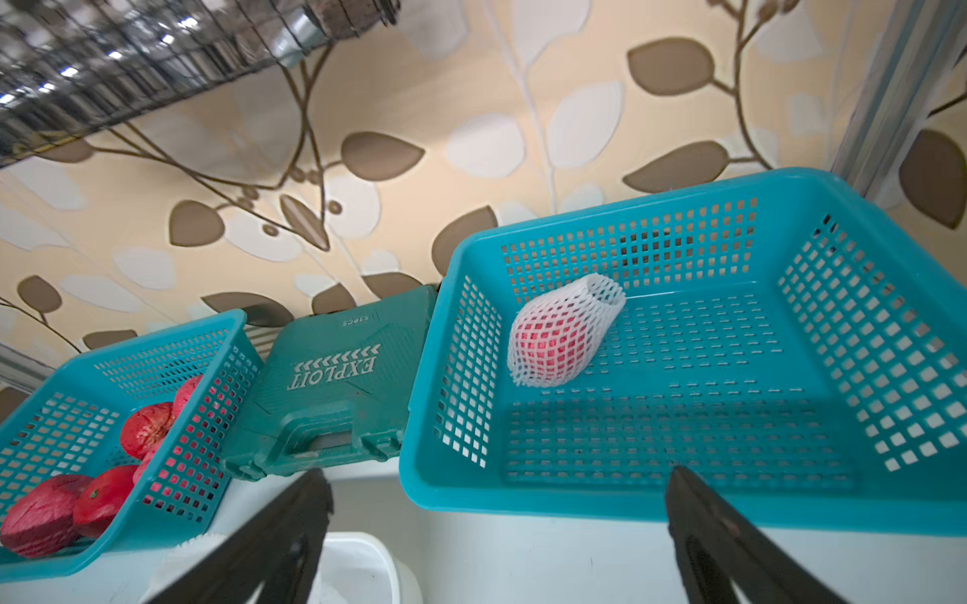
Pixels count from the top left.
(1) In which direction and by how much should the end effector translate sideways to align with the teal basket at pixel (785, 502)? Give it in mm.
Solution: 142 right
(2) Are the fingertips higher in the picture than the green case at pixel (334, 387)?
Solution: no
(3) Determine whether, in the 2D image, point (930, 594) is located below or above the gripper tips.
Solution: below
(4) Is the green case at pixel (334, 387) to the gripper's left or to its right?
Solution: left
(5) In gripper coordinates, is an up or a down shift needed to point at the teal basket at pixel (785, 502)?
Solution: down
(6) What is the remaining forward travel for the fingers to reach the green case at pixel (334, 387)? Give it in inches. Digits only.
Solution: 9.1
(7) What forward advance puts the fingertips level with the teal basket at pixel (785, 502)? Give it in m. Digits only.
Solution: 0.044
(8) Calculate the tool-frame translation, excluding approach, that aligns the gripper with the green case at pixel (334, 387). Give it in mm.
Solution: 178 left, 166 down
